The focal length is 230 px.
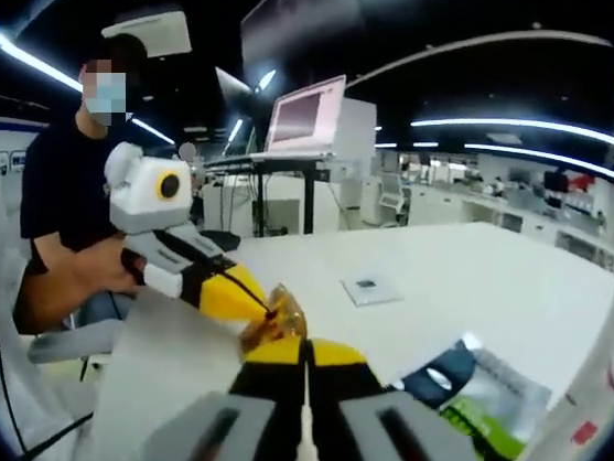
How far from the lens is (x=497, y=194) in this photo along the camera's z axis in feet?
12.48

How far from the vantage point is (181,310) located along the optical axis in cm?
21.3

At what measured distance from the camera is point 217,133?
5411mm

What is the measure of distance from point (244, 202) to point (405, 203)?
2485 millimetres

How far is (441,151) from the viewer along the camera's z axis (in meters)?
4.90

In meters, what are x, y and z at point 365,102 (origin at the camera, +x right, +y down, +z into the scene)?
(1.296, -2.881, 4.509)

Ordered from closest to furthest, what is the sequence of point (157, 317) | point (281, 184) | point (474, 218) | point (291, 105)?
1. point (157, 317)
2. point (291, 105)
3. point (281, 184)
4. point (474, 218)

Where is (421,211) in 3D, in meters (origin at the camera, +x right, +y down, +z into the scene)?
(1.457, -0.256, 2.700)

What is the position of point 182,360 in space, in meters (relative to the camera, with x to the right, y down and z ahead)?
(-0.102, 0.104, 0.147)

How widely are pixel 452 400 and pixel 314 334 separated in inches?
5.30

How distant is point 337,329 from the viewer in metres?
0.20

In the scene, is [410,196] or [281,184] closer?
[281,184]

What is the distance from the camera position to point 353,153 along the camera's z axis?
181.28 inches

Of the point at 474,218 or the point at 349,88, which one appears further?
the point at 349,88

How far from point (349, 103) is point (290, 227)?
12.195 feet

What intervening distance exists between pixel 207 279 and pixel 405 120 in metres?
5.86

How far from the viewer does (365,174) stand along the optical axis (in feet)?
14.63

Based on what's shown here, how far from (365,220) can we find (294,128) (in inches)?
134.92

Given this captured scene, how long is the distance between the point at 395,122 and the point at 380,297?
5.87 metres

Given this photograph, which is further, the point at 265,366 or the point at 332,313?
the point at 332,313

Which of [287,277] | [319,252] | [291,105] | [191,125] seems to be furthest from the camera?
[191,125]

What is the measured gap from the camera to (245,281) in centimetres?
17.6

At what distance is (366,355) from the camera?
0.17 m
